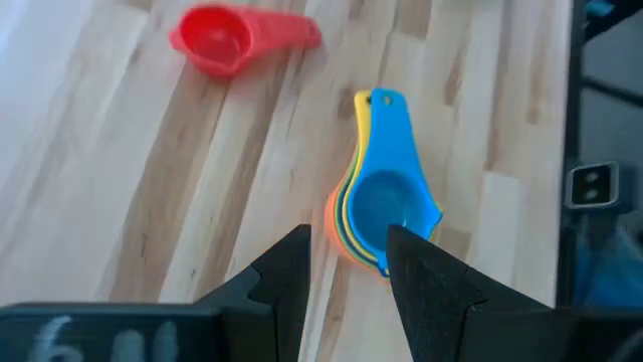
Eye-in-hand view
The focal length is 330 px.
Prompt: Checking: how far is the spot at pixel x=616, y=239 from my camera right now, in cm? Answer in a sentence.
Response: From where the picture was taken, the spot at pixel x=616, y=239 is about 31.1 centimeters away.

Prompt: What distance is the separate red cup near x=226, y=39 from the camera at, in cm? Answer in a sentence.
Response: The range from the camera to the separate red cup near x=226, y=39 is 29.2 centimeters.

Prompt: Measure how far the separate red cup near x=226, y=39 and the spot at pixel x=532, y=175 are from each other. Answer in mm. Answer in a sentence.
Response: The segment joining the separate red cup near x=226, y=39 and the spot at pixel x=532, y=175 has a length of 340 millimeters.

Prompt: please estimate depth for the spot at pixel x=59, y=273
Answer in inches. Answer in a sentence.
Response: In camera coordinates, the spot at pixel x=59, y=273 has a depth of 9.5 inches.

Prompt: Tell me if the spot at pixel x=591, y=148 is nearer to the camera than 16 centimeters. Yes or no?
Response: no

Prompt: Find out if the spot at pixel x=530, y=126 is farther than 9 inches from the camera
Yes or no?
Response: yes

